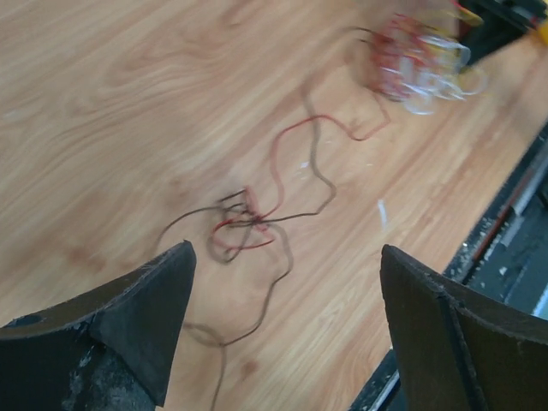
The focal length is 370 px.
Work out how far the spot at x=90, y=62 is from the camera's viewpoint. (in centimeters) 30.0
Which object lies further away from the lens, the spot at x=26, y=157 or the spot at x=524, y=342? spot at x=26, y=157
From the camera's point of view, which is nearer: the spot at x=509, y=288 or the spot at x=141, y=176? spot at x=141, y=176
Any idea how far the spot at x=141, y=176 is from the spot at x=330, y=367 in centimeters? 25.5
How far does the camera sit from the spot at x=507, y=36 in centimeters? 38.4
Need depth of the spot at x=330, y=367 from the camera. (in centimeters) 36.7
